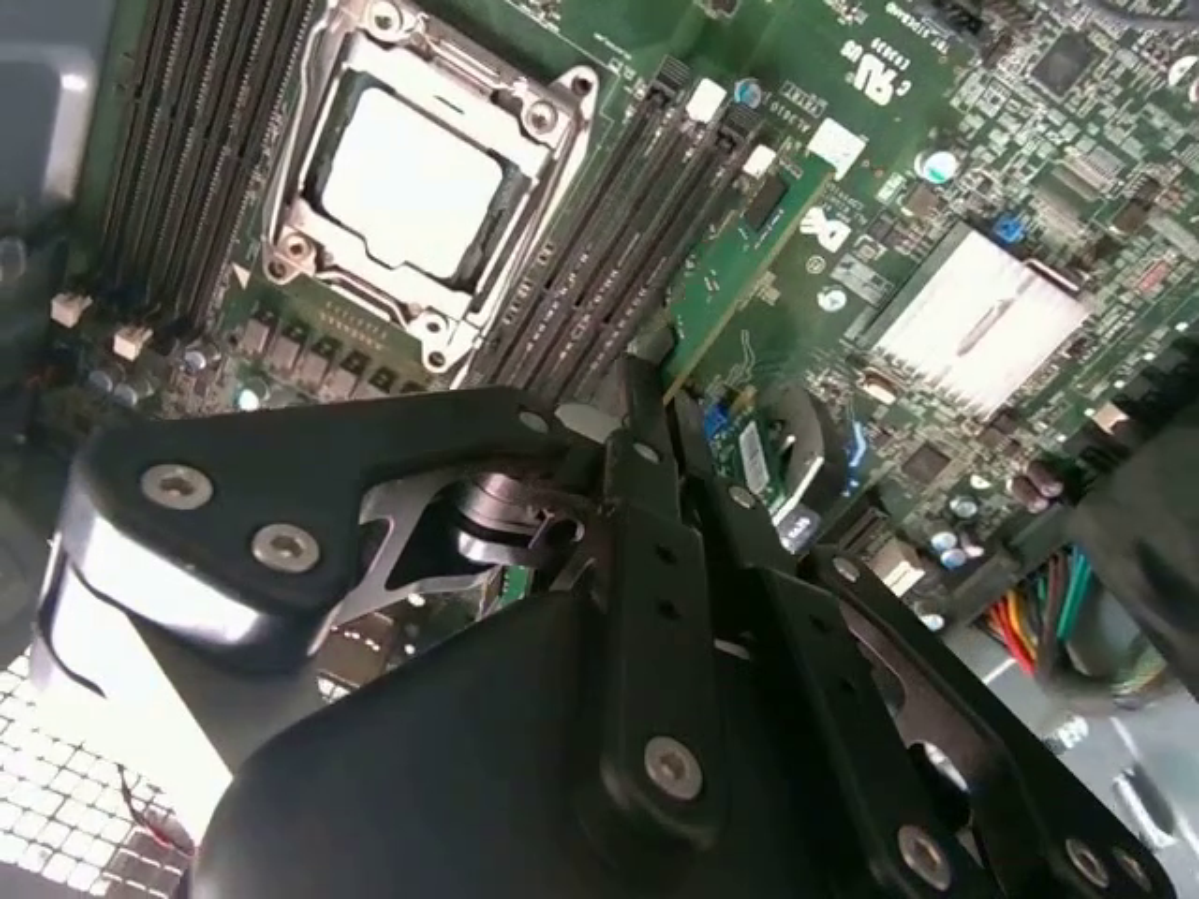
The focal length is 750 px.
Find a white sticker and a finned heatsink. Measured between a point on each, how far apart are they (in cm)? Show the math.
White sticker: pixel (834, 141), depth ≈ 20.0 cm
Finned heatsink: pixel (984, 319), depth ≈ 20.8 cm
Difference across the image ≈ 6.5 cm
Depth difference = 20.8 − 20.0 = 0.8 cm
Total distance = √(difference across the image² + depth difference²) = √(6.5² + 0.8²) = 6.5 cm
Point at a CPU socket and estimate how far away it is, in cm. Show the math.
Position in the image: (431, 160)
Edges: (371, 309), (467, 41)
Size in pixels = √((467 − 371)² + (309 − 41)²) = 285 px
Real size ≈ 8.2 cm
Distance = focal length × real size ÷ size in pixels = 750 × 8.2 ÷ 285 = 21.6 cm
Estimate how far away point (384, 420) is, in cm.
10.0
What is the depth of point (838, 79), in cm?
19.3
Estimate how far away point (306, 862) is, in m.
0.053
